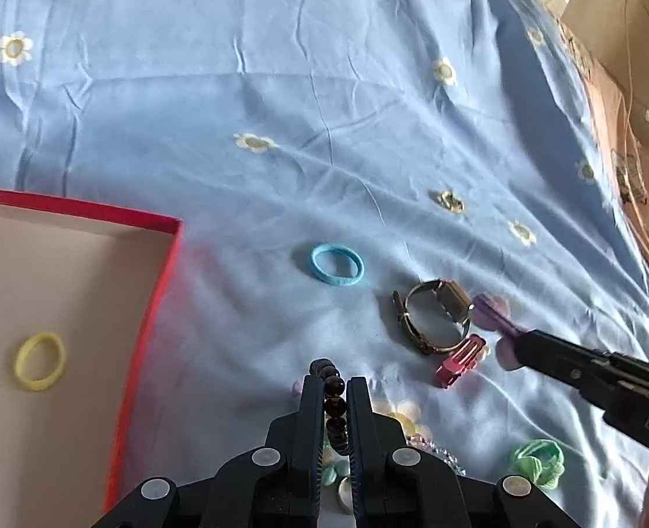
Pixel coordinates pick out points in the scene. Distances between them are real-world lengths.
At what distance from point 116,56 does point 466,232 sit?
44.0 centimetres

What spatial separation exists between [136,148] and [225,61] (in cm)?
16.5

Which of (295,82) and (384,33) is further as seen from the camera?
(384,33)

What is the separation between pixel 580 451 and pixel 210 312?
0.965 feet

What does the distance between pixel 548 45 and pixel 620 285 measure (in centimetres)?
49.8

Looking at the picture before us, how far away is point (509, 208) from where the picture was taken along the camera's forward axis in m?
0.458

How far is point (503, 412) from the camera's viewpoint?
21.9 centimetres

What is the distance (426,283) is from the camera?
27.8 cm

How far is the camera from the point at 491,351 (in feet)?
0.855

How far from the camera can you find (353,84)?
1.455 ft

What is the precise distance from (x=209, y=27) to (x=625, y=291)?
734mm

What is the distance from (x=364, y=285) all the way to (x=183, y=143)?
0.232m

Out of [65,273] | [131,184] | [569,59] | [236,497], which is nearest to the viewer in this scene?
[236,497]

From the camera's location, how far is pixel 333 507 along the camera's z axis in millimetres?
155

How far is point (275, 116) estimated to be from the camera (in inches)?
15.55

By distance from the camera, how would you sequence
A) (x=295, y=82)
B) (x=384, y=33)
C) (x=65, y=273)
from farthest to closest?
(x=384, y=33) > (x=295, y=82) > (x=65, y=273)

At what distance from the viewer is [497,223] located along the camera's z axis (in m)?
0.404

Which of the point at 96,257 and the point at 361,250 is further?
the point at 361,250

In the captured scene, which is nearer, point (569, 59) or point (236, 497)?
point (236, 497)

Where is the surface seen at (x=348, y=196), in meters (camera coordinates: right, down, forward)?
(0.022, -0.064, 0.337)

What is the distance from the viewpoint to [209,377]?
7.70 inches

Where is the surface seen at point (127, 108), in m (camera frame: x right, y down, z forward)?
(-0.221, -0.179, 0.335)

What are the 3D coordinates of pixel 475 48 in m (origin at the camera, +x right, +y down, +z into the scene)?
(0.263, -0.393, 0.520)
